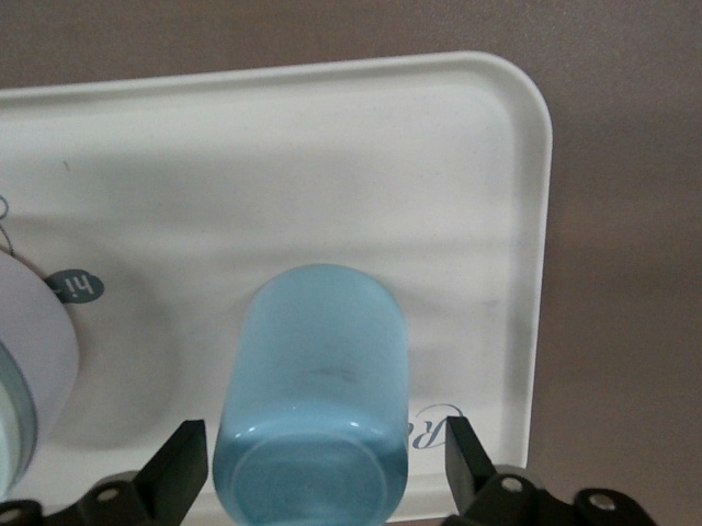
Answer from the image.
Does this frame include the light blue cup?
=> Yes
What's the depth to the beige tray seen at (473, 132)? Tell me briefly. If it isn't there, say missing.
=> Roughly 16 centimetres from the viewpoint.
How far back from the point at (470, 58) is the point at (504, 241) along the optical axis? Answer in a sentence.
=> It's 3 centimetres farther away.
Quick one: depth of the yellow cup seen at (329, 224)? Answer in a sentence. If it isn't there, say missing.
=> missing
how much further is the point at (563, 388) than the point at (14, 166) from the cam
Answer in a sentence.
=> The point at (563, 388) is farther by 5 centimetres.
